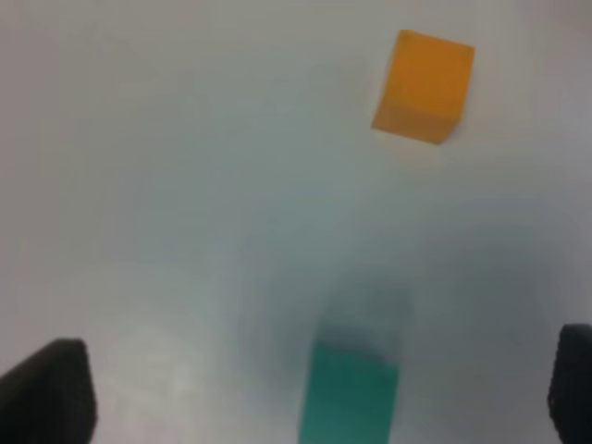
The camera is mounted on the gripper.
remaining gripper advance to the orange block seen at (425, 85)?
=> It's 0.188 m.
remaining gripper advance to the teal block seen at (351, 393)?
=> It's 0.109 m.
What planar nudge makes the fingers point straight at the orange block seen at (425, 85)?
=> Move 0.068 m right and 0.028 m up.
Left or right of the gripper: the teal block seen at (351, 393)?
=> That's right.
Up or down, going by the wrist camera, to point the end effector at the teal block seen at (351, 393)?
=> Down, as the camera sees it.
